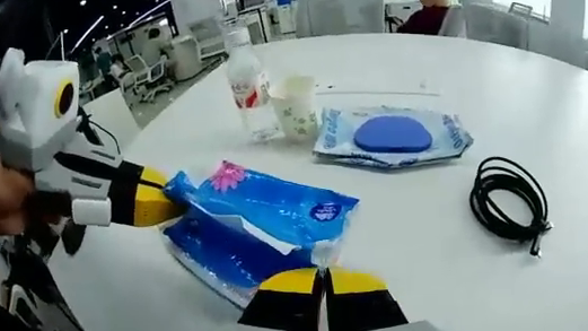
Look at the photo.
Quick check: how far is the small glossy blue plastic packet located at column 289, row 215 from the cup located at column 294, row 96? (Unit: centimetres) 20 cm
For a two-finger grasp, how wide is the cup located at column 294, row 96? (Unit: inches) 2 in
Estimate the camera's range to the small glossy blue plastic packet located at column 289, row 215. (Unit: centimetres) 16 cm
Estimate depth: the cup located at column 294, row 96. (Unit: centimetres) 31 cm
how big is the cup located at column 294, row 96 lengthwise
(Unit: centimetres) 9 cm
